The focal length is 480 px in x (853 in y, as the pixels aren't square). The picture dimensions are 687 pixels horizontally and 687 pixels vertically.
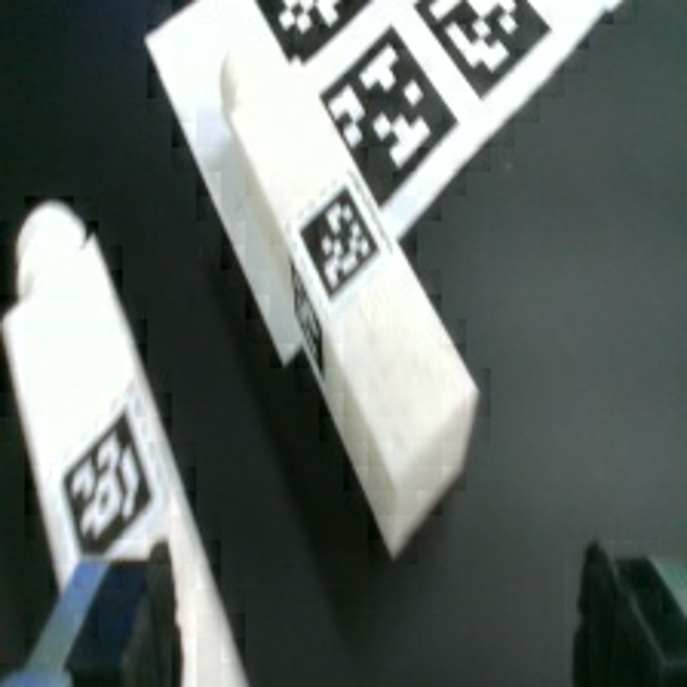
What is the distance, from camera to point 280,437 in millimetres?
172

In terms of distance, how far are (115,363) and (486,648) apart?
124 mm

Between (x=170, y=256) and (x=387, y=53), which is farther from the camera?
(x=387, y=53)

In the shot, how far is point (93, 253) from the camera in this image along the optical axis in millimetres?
164

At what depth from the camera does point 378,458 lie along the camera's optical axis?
141 millimetres

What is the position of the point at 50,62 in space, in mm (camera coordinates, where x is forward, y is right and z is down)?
(241, -148, -77)

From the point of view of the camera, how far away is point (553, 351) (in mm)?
179

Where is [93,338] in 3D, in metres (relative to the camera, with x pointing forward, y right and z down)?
(0.153, -0.080, 0.000)

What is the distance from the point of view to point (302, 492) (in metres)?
0.165

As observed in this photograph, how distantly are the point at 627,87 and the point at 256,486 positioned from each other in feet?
0.627

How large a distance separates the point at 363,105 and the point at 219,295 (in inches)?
3.25

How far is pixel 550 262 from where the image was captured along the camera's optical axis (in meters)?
0.192

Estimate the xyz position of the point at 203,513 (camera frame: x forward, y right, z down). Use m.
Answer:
(0.165, -0.049, 0.034)

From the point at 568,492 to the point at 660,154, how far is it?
0.344 ft

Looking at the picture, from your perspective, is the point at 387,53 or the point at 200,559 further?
the point at 387,53

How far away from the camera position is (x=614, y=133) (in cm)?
21.2

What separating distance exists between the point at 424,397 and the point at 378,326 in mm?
20

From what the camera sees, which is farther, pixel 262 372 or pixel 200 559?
pixel 262 372

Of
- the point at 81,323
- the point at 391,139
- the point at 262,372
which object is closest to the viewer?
the point at 81,323

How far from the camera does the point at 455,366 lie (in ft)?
0.483

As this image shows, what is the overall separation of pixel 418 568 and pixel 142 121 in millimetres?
168

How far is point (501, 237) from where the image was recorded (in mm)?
196

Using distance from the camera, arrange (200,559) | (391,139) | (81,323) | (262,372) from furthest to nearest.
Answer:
(391,139), (262,372), (81,323), (200,559)
